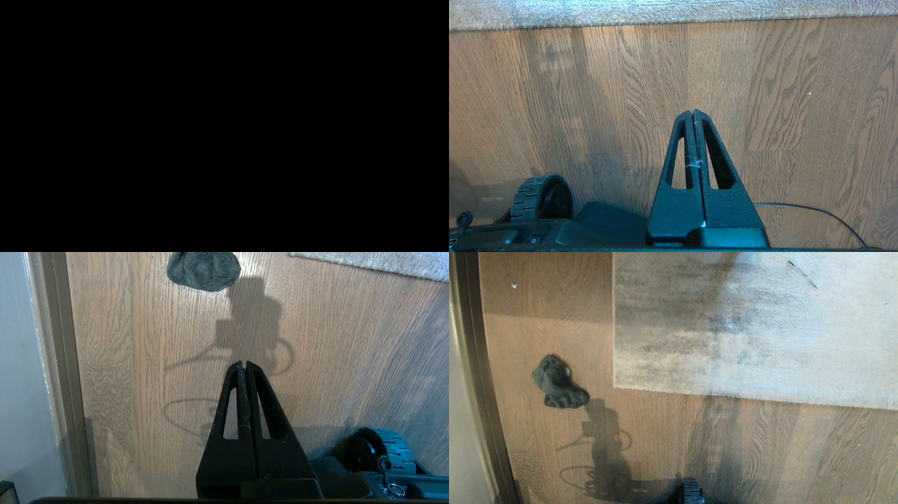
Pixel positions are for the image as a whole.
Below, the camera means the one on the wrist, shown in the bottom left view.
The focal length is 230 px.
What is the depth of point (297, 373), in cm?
50.0
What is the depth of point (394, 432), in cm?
47.4
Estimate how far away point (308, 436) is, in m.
0.565
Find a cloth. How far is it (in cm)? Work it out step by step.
Pixel: (203, 269)
Edge pixels: (166, 272), (240, 272)
Size in the image = 240 - 166 = 74 px
Real size ≈ 13.2 cm
Distance = focal length × real size / size in the image = 230 × 13.2 / 74 = 41.0 cm
